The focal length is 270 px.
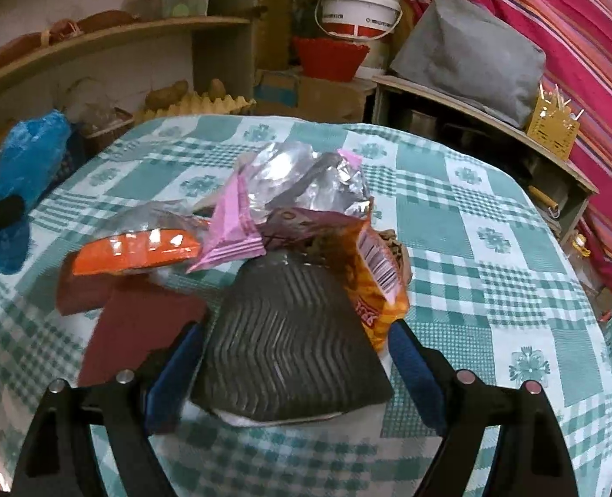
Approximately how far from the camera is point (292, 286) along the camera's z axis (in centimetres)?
11.3

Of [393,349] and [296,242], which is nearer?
[393,349]

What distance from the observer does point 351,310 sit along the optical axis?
0.115m

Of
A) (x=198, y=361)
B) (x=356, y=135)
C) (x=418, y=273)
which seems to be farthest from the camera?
(x=356, y=135)

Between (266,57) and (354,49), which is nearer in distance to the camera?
(354,49)

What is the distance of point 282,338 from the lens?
3.89 inches

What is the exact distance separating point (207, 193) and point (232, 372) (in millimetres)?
203

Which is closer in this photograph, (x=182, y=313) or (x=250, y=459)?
(x=250, y=459)

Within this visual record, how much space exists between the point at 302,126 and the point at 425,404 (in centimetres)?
38.6

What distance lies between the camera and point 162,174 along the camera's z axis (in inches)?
10.79

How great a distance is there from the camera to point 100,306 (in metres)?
0.143

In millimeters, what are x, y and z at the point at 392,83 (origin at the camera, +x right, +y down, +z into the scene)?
(241, -448, 603)

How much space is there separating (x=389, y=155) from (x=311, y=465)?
1.192 feet

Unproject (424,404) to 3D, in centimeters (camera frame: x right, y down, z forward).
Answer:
(4.0, 5.2, 7.2)

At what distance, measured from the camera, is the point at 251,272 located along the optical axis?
11.9cm

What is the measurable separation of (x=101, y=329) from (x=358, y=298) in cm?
14.5

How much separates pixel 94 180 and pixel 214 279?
256 mm

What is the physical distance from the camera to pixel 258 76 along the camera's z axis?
2.202 feet

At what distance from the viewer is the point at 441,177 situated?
0.327 meters

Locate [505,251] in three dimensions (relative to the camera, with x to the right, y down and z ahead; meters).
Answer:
(0.211, 0.004, 0.225)

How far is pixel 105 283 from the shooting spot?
0.147m

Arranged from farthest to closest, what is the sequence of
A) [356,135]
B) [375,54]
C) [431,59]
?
[375,54]
[431,59]
[356,135]

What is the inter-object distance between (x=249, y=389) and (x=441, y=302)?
0.495 ft
